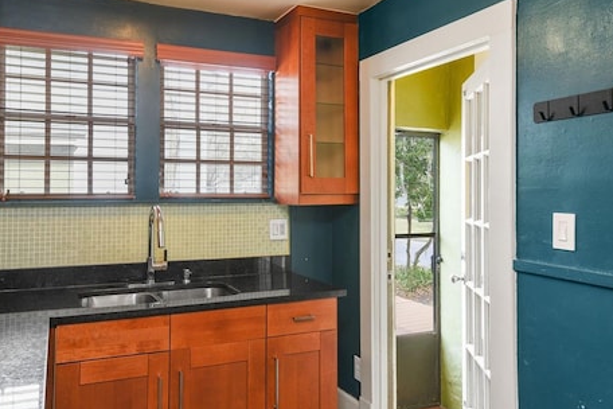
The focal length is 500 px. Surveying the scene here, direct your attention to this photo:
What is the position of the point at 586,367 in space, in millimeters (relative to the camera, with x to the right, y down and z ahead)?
(913, 536, 1704)

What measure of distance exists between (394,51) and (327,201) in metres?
0.86

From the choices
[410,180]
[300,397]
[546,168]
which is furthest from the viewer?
[410,180]

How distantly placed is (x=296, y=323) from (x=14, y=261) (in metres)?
1.43

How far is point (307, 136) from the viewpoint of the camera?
2733 mm

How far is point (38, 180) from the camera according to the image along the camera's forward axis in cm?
240

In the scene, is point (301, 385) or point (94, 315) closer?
point (94, 315)

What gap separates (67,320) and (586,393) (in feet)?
6.17

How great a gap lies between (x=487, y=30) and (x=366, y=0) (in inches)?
33.9

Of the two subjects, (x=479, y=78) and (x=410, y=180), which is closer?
(x=479, y=78)

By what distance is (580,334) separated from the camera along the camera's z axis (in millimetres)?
1728

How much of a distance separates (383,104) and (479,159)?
2.03 ft

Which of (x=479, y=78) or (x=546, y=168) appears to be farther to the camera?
(x=479, y=78)

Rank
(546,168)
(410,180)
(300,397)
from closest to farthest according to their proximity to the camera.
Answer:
1. (546,168)
2. (300,397)
3. (410,180)

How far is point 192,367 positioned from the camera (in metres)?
2.15

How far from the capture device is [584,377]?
5.62ft

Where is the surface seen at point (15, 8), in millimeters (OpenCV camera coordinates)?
(-1433, -964, 2342)

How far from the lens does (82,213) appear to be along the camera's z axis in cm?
252

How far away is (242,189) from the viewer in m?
2.92

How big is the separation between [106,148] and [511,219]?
1963mm

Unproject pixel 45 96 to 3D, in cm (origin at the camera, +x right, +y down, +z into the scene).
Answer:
(-132, -55, 242)

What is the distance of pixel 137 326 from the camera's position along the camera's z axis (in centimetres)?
204

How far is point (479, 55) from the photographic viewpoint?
2955mm
